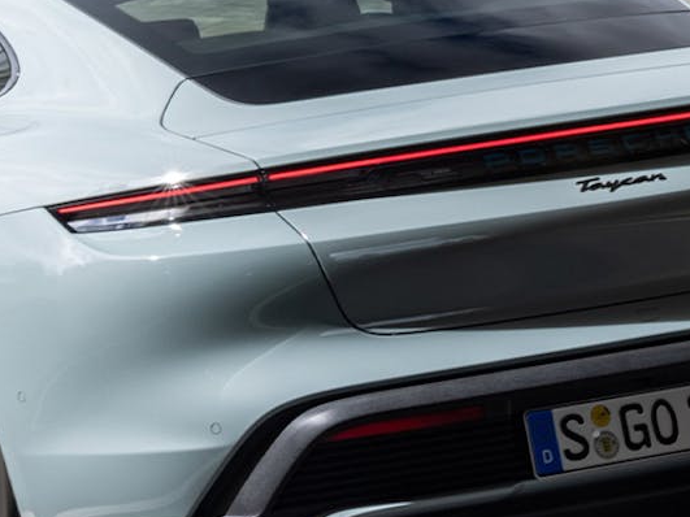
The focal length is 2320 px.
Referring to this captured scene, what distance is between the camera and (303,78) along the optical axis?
402cm

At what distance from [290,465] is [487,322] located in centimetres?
39

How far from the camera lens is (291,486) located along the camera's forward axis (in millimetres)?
3682

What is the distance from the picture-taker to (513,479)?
148 inches

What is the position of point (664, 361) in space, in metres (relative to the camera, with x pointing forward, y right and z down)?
(3.81, 0.50, 0.16)

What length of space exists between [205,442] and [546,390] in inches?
21.2

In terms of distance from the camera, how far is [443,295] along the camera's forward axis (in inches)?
147

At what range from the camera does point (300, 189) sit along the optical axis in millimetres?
3716

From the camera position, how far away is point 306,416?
3.67 meters

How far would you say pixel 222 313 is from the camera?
3666mm

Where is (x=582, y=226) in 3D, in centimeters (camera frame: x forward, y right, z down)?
(377, 37, -5)

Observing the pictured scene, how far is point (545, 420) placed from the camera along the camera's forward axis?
12.4 feet

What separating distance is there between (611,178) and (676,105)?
7.6 inches

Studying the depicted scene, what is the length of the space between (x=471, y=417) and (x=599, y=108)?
1.82 feet

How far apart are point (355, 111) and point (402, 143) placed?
0.52ft

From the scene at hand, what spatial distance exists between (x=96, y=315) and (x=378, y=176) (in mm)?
498

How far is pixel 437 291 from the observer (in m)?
3.72

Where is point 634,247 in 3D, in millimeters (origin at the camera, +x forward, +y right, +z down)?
(3808, 452, -18)
